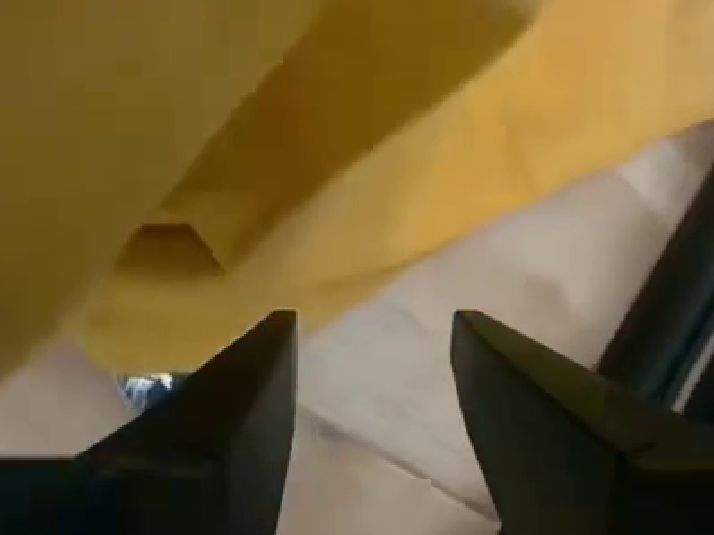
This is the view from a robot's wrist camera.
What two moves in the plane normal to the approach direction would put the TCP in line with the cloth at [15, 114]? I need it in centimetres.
left by 7.9, up by 3.5
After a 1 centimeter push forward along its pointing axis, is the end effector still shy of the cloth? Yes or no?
Yes
